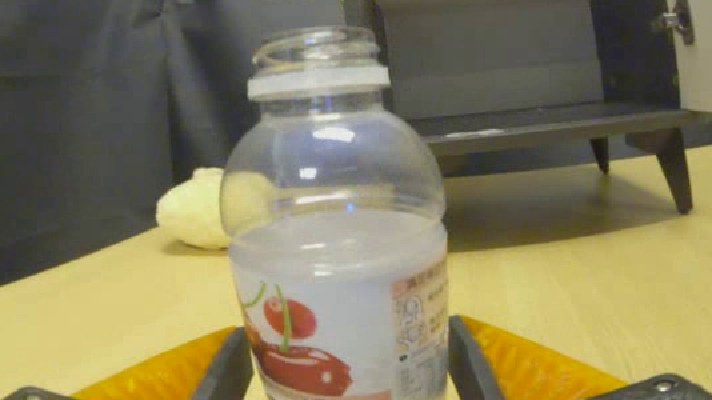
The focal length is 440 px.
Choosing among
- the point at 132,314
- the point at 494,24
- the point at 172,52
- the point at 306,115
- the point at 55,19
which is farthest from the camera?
the point at 172,52

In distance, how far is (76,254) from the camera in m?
0.807

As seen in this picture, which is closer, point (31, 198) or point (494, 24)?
point (494, 24)

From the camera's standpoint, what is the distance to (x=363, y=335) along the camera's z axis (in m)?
0.111

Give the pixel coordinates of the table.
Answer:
[683, 316]

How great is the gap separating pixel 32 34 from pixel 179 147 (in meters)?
0.501

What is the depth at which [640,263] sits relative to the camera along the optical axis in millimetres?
328

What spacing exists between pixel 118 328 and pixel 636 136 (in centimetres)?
54.5

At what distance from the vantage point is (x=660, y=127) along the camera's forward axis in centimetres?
34.6

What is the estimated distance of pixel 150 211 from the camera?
95.3 centimetres

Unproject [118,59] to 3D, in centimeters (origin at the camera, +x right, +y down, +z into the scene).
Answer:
(-57.9, -35.8, 86.0)

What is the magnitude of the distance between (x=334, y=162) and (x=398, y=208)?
0.86 inches

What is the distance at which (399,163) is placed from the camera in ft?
0.360

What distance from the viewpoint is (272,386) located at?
12.9cm

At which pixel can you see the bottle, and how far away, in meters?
(339, 290), 0.106 meters

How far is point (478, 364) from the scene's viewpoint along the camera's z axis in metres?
0.122

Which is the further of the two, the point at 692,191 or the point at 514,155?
the point at 514,155

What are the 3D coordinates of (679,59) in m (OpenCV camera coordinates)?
(0.345, -0.140, 0.330)
